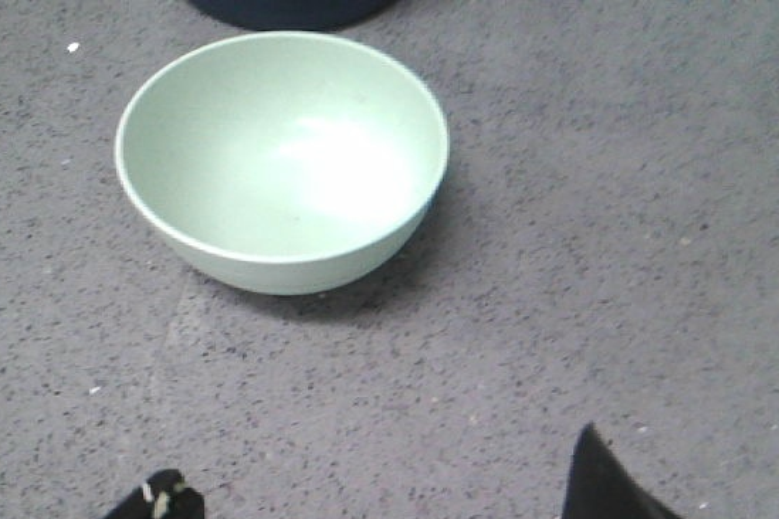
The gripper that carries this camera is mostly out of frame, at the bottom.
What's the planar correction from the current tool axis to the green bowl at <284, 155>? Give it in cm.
left 4.6 cm, up 2.7 cm
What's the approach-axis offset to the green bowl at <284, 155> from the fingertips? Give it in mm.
about 260 mm
